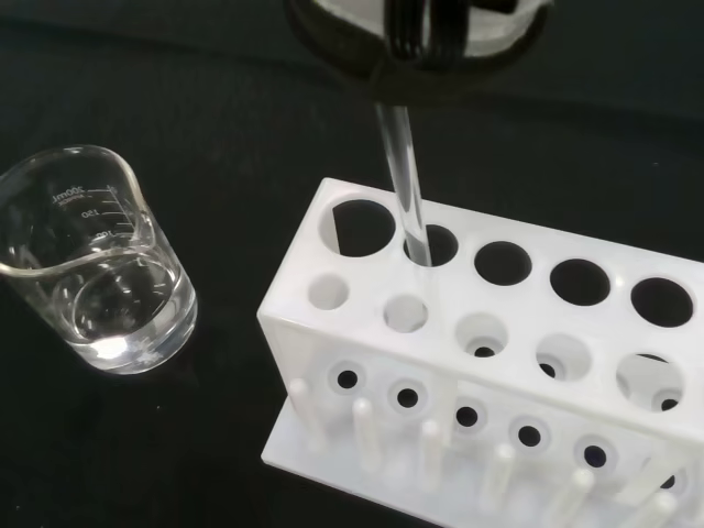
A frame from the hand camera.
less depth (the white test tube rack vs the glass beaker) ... the white test tube rack
